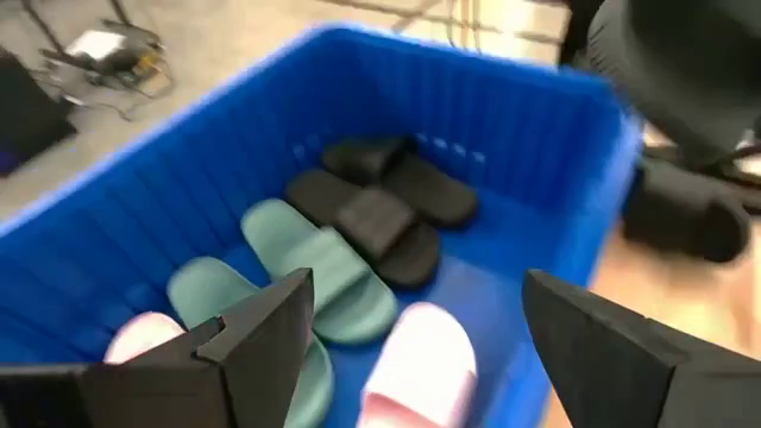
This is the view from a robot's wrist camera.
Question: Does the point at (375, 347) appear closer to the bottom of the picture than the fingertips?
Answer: yes

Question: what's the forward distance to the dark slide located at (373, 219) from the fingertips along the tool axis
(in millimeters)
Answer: ~357 millimeters

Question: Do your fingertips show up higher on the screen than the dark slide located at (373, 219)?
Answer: no

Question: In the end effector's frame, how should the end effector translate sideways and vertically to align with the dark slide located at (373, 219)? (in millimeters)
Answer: left: 24 millimeters; down: 112 millimeters

